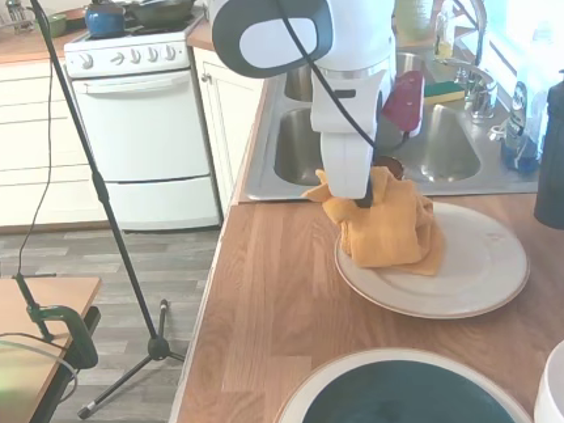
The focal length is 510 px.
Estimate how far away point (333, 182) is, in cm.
53.3
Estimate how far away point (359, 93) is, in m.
0.501
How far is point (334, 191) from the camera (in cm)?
54.1
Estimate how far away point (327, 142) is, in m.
0.512
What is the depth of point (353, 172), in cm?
51.7
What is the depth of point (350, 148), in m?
0.505
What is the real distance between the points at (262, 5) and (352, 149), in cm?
16.1
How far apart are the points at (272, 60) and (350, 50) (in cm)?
7.8
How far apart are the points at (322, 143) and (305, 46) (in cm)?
9.9
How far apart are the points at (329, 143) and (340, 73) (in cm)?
6.9
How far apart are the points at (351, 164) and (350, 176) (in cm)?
1.4
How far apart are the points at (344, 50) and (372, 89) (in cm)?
4.7
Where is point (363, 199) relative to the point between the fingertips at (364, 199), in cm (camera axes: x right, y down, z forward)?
-0.4, 0.0, -1.3
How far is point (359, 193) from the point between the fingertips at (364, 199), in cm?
14.8
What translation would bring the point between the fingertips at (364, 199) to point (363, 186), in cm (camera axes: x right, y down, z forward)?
-3.0, -1.4, -15.0
